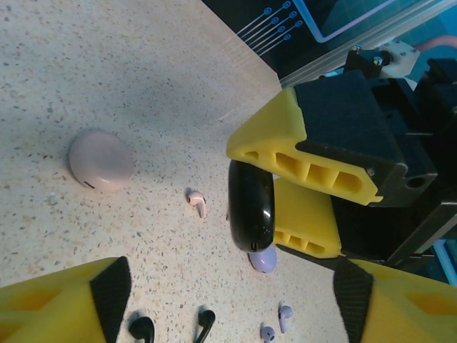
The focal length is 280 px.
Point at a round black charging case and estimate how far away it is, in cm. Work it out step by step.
Pixel: (250, 207)
Edge pixels: (251, 165), (251, 251)
Span in the image = 251 - 165 = 86 px
Actual span: about 3.9 cm
Distance = focal length * actual span / span in the image = 280 * 3.9 / 86 = 12.7 cm
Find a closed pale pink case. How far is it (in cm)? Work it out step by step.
Pixel: (101, 159)
Edge pixels: (69, 149), (133, 172)
Span in the image = sqrt((133 - 69)^2 + (172 - 149)^2) = 68 px
Actual span: about 5.0 cm
Distance = focal length * actual span / span in the image = 280 * 5.0 / 68 = 20.6 cm
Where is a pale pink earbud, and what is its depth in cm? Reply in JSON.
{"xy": [198, 204], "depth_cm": 30.4}
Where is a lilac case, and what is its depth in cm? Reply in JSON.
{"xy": [262, 259], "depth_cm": 35.0}
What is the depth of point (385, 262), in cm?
13.4
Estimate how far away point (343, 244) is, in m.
0.145
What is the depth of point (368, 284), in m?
0.074
